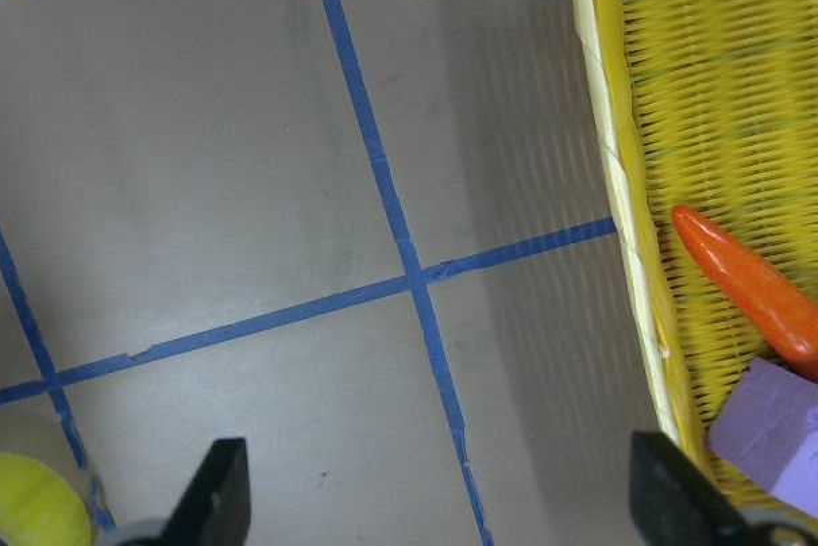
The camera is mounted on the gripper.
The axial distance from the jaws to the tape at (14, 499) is 20.2 cm.
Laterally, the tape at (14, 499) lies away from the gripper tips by 24.1 cm to the left.
